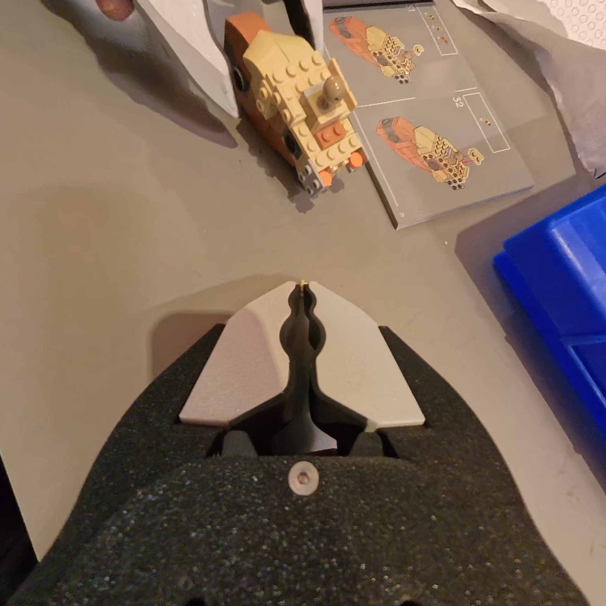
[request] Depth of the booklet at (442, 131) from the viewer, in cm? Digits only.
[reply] 19.2
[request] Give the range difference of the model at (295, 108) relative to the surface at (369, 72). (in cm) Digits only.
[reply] -7.2
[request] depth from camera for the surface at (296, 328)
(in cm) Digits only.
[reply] 14.7
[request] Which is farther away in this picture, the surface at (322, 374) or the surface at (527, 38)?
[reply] surface at (527, 38)
